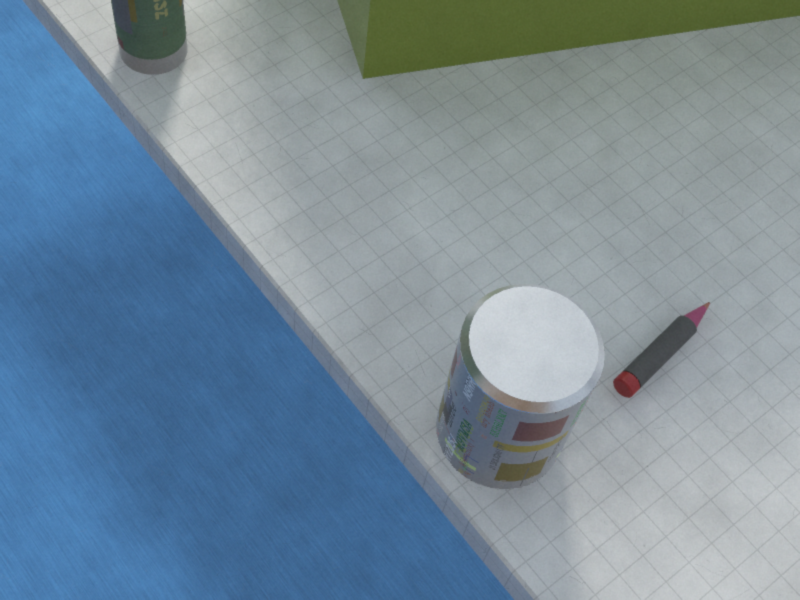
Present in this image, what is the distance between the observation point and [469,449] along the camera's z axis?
634 mm

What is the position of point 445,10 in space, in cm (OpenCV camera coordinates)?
(3.0, -19.1, 77.3)

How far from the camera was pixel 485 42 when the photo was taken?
0.81m

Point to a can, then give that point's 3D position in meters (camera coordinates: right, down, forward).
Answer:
[517,384], at (0.058, 0.042, 0.577)

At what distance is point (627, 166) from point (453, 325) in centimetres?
17.8

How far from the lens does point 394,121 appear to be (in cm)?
79.4

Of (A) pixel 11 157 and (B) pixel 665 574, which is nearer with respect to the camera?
(B) pixel 665 574

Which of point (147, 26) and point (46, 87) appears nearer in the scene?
point (147, 26)

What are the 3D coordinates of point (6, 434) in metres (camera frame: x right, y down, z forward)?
(-0.439, 0.150, 1.309)

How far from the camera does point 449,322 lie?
718 millimetres

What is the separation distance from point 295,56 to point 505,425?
0.35 m

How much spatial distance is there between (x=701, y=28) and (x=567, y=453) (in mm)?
364

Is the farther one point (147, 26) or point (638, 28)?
point (638, 28)

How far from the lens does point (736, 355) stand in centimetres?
72.5

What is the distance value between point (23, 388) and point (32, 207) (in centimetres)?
25.2

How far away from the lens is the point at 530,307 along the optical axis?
600 mm

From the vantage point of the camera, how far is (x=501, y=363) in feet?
1.91

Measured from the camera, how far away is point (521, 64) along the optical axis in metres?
0.83
